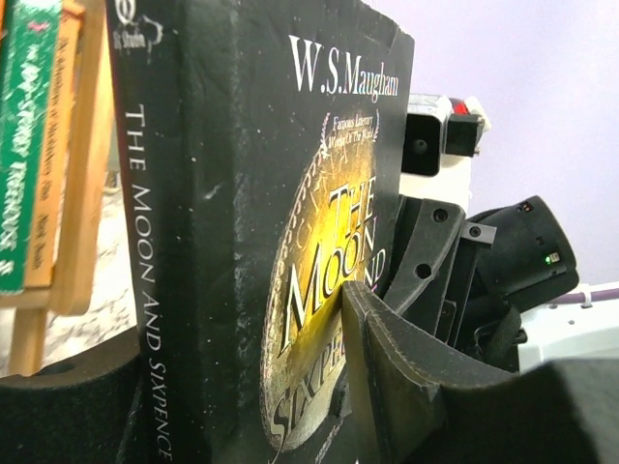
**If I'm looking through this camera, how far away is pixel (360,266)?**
0.159 metres

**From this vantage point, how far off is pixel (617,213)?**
0.612 metres

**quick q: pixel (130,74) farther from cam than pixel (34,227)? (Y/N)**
N

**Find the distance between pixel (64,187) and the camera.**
0.247 metres

